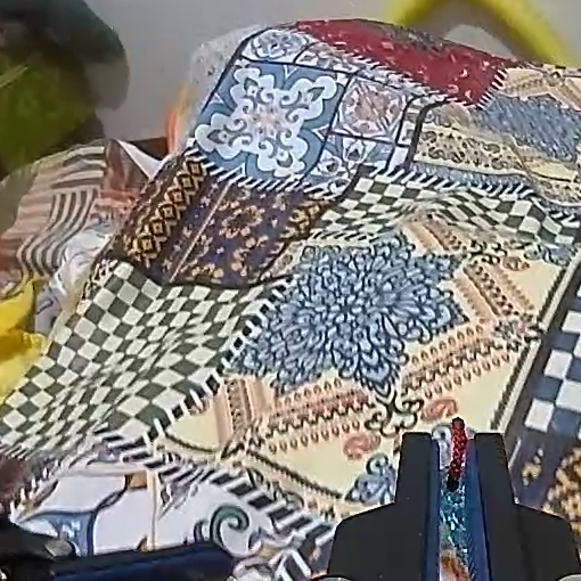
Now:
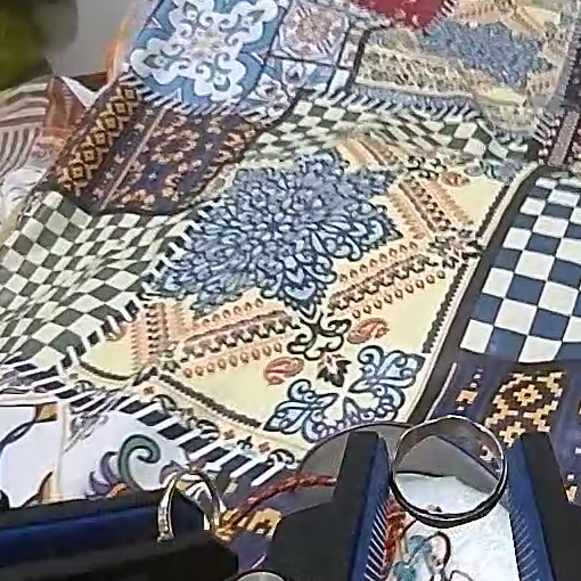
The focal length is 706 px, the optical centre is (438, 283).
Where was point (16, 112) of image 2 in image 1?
[73, 174]
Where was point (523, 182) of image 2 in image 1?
[579, 265]
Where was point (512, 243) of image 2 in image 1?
[570, 326]
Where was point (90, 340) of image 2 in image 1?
[174, 413]
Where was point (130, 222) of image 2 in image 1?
[200, 295]
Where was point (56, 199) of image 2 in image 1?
[127, 270]
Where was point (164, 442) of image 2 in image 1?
[252, 511]
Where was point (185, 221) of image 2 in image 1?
[259, 299]
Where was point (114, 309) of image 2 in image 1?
[195, 384]
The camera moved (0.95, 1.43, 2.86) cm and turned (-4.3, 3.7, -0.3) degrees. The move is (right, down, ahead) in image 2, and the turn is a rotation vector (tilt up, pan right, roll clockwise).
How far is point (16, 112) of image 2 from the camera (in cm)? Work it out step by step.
In image 1: (73, 174)
Lens distortion: too large to triangulate
Depth: about 98.0 cm
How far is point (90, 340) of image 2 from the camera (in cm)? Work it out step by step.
In image 1: (174, 413)
Lens distortion: too large to triangulate
Depth: about 32.2 cm
